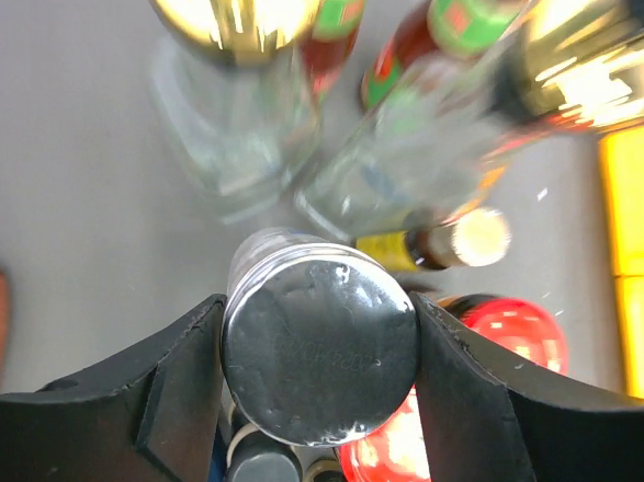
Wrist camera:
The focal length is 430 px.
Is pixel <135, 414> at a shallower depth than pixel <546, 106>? yes
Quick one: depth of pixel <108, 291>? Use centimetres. 30.9
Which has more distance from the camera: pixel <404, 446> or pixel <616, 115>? pixel <404, 446>
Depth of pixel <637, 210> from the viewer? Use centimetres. 35.7
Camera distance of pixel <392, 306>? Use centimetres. 11.9
